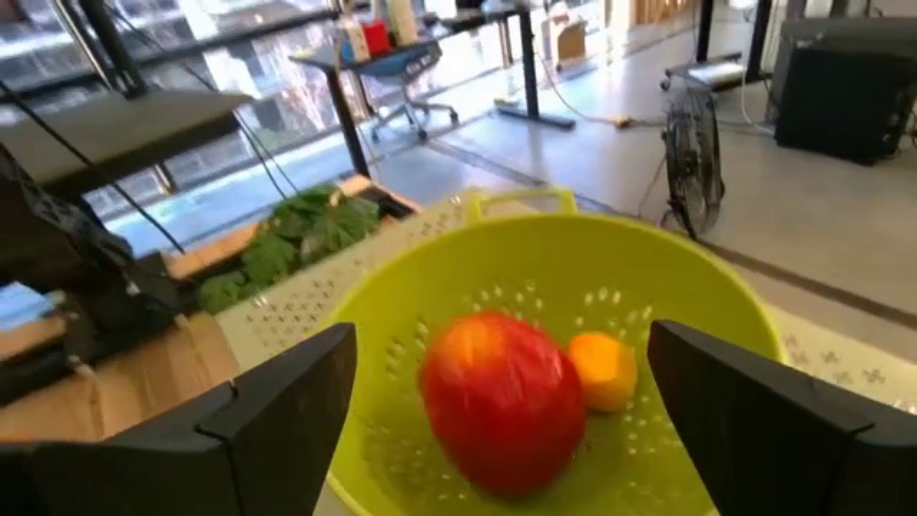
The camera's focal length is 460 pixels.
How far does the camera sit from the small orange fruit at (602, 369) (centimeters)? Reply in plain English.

The small orange fruit at (602, 369) is at a depth of 18.2 centimeters.

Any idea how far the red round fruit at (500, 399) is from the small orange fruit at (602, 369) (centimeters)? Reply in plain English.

The red round fruit at (500, 399) and the small orange fruit at (602, 369) sit about 5.5 centimeters from each other.

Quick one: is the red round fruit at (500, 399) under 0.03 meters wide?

No

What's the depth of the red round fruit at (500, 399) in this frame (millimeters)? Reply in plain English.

From the viewpoint of this photo, the red round fruit at (500, 399) is 147 millimeters away.

